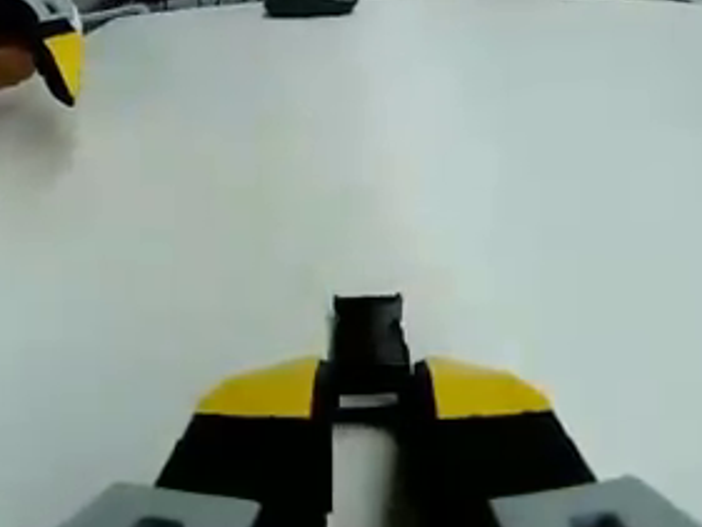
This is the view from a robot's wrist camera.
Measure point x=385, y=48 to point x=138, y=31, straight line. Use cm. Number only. 31.9
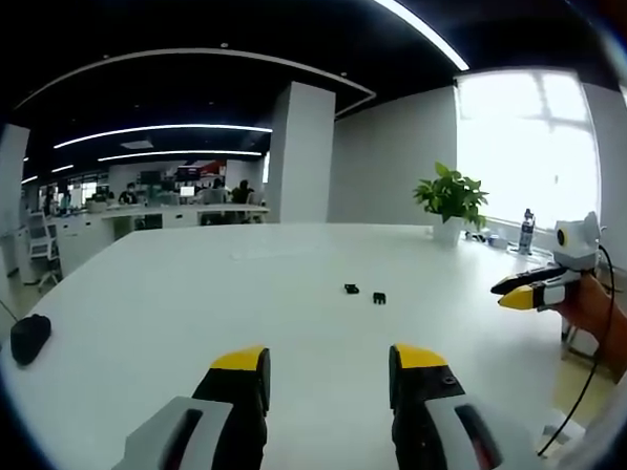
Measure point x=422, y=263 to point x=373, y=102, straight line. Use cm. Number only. 312.8
